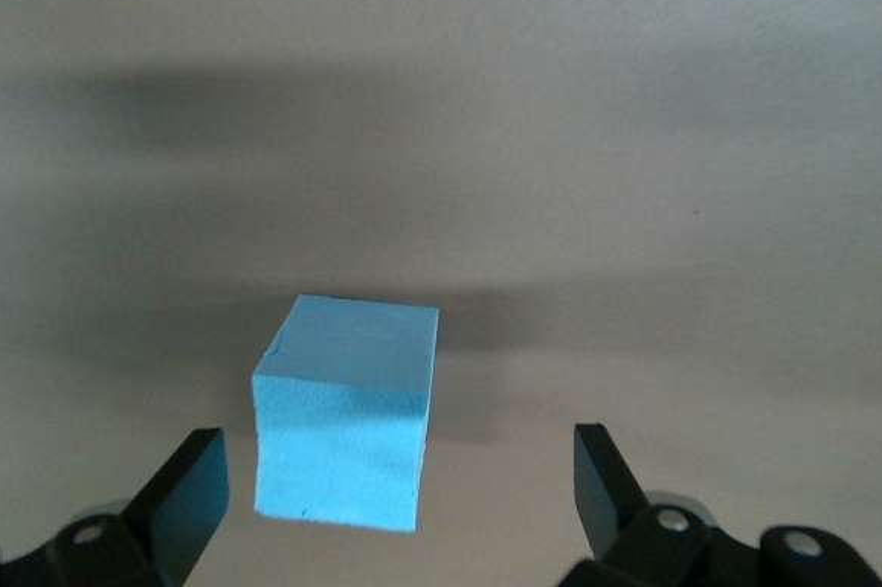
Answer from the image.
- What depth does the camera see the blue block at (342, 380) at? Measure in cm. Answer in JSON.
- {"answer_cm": 18.9}
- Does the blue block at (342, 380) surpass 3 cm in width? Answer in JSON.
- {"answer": true}
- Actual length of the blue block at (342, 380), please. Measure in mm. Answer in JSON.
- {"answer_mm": 81}
